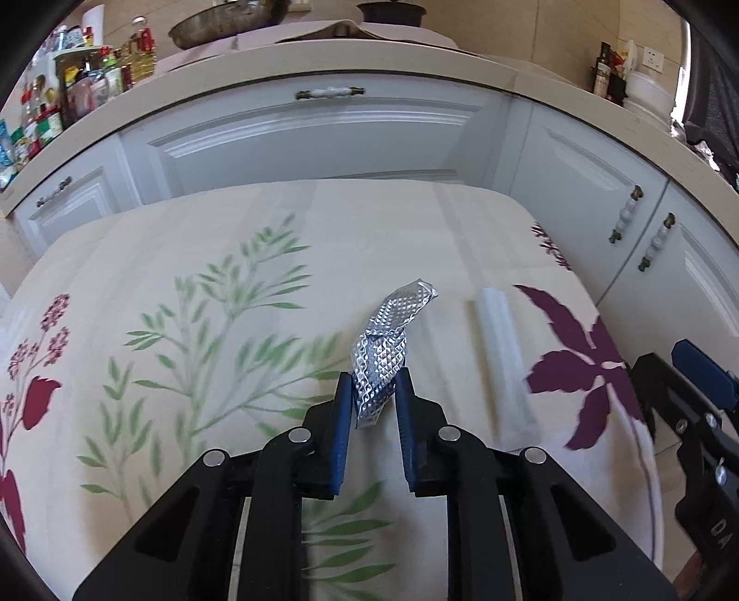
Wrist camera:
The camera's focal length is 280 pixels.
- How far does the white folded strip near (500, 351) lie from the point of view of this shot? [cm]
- 14.4 cm or so.
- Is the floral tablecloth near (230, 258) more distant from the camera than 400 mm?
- No.
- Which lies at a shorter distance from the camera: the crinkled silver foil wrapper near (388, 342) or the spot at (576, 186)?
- the crinkled silver foil wrapper near (388, 342)
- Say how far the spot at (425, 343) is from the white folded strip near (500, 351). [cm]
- approx 4.3 cm
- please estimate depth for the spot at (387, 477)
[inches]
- About 4.1 in from the camera.
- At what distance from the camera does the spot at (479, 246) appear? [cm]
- 21.0 cm, roughly.
